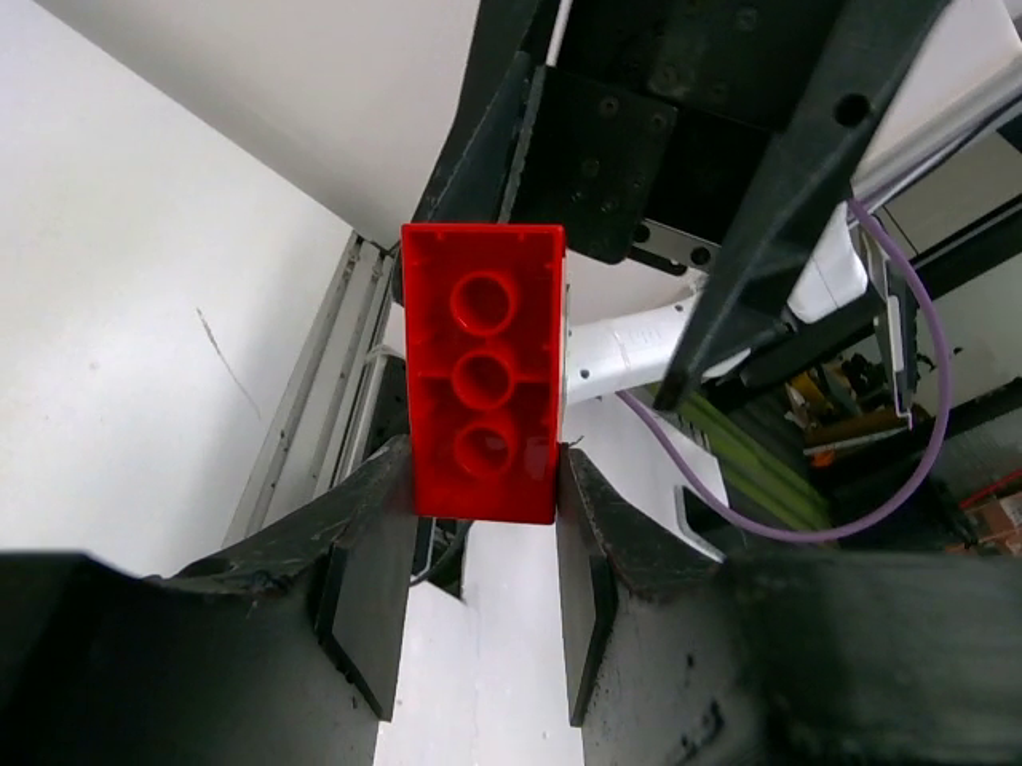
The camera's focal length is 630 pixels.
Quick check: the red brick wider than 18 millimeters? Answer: Yep
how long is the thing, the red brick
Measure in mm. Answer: 63
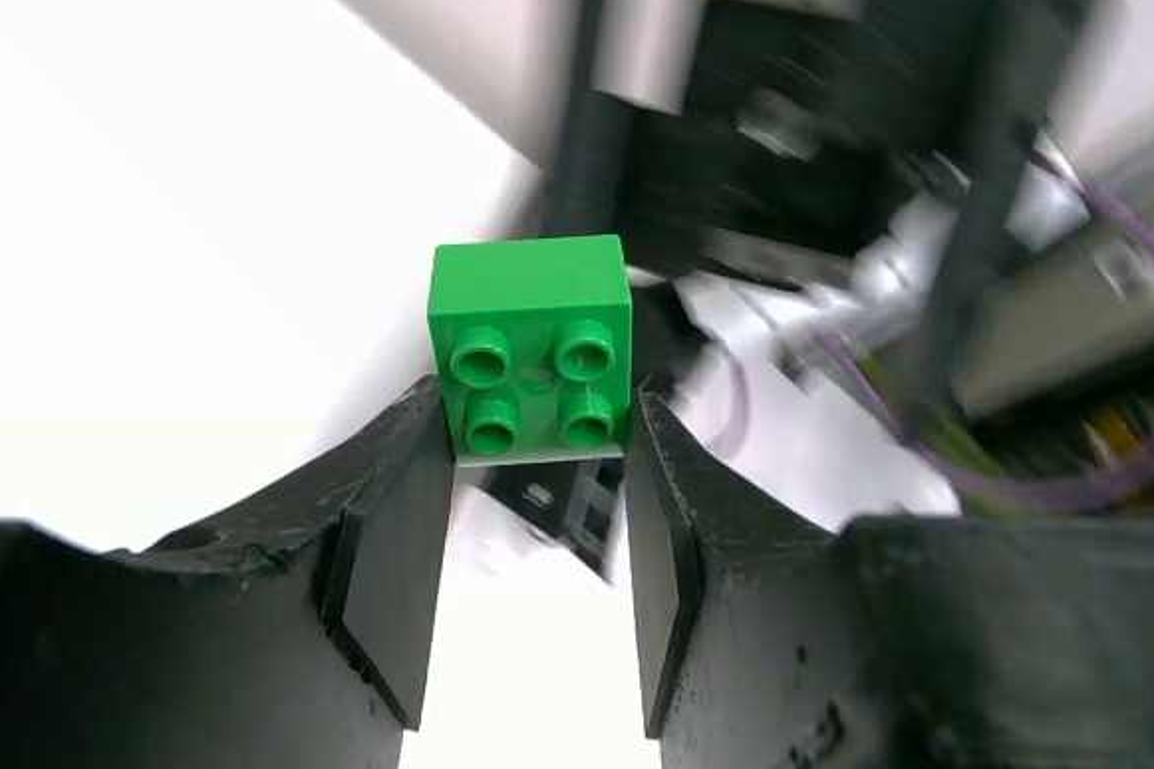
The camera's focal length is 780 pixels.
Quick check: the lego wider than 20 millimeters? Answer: Yep
